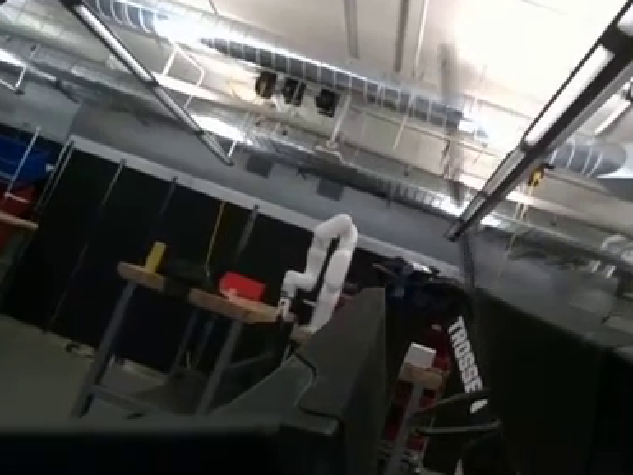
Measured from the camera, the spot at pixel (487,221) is 509.0 cm away.
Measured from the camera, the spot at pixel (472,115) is 378.3 cm away.
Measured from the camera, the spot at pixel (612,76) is 195.2 cm away.
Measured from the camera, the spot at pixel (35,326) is 454.0 cm away.
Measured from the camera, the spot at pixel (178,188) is 485.0 cm away.
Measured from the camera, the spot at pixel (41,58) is 528.6 cm away.
